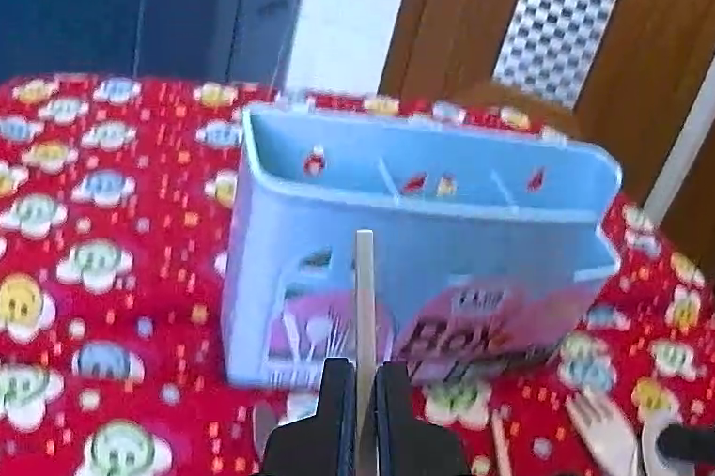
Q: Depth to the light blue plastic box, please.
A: 22.9 cm
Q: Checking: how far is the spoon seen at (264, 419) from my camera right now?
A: 23.7 cm
